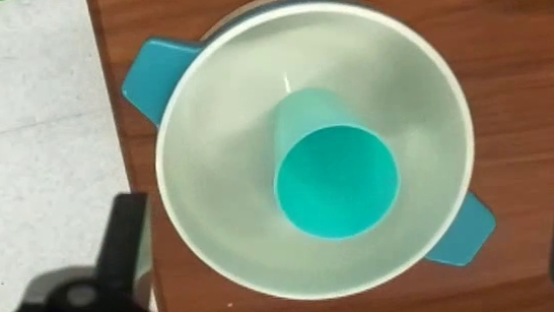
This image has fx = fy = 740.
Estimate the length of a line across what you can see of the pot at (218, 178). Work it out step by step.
Physical span ≈ 12.4 cm
Opposite edges: (158, 186), (467, 104)
Apparent span = √((467 − 158)² + (186 − 104)²) = 320 px
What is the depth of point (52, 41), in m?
1.093
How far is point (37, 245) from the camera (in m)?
1.198
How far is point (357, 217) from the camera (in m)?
0.293
